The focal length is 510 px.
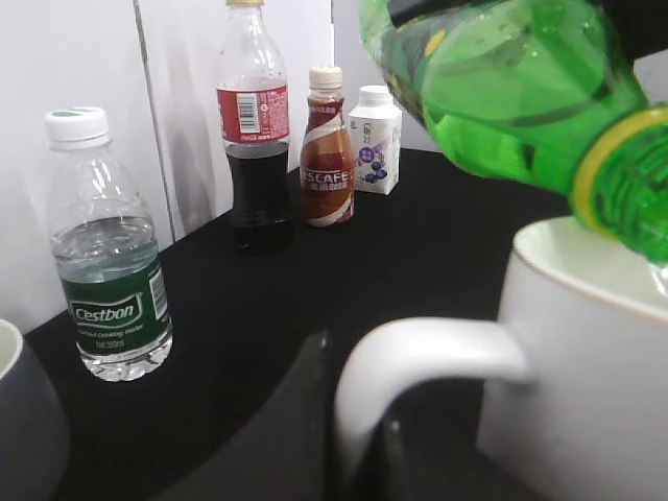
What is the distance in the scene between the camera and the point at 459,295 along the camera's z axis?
426 millimetres

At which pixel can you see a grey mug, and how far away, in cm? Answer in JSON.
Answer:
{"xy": [26, 418], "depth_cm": 23.8}

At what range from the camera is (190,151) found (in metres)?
0.53

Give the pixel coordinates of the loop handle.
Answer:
(418, 360)

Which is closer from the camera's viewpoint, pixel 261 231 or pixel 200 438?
pixel 200 438

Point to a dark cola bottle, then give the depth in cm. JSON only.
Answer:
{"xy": [254, 125], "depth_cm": 44.8}

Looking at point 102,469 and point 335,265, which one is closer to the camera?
point 102,469

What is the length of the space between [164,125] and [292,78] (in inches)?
10.79

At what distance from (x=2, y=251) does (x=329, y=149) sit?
29.6 cm

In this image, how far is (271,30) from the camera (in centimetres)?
65.1

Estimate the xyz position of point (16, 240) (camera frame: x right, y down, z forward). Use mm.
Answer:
(-227, 6, 370)

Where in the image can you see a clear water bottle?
(110, 251)

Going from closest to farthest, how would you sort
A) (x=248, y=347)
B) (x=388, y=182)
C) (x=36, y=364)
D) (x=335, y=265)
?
(x=36, y=364) → (x=248, y=347) → (x=335, y=265) → (x=388, y=182)

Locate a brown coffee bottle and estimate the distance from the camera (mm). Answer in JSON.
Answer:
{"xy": [327, 151], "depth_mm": 526}

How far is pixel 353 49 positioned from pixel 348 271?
48.9 centimetres

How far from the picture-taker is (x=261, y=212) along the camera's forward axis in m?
0.48

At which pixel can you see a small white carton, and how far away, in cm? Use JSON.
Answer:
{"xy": [376, 125], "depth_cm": 61.6}

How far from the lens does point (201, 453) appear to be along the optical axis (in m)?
0.28

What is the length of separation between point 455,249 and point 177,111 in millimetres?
303

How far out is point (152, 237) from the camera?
331mm

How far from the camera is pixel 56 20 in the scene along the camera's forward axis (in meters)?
0.38

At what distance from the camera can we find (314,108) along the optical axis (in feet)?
1.71

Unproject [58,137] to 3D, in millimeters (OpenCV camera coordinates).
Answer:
(-152, -52, 286)
